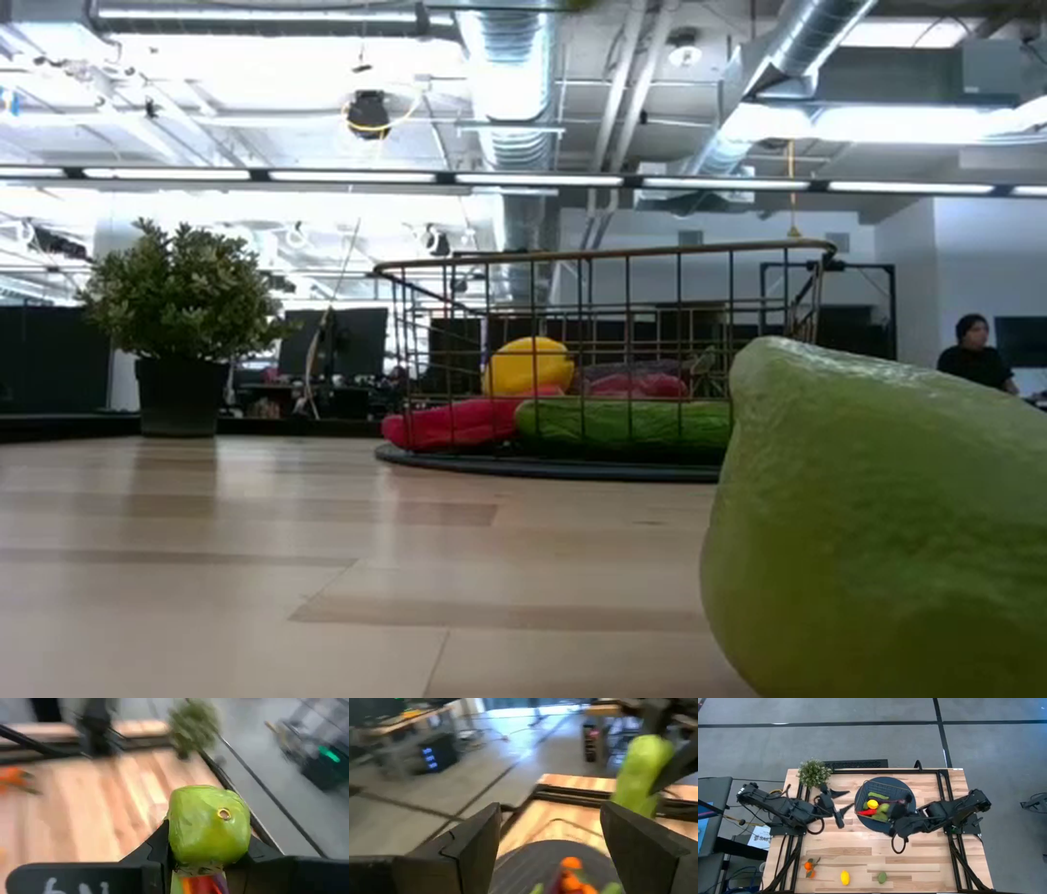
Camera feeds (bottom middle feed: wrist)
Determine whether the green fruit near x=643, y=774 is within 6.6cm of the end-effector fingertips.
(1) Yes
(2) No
2
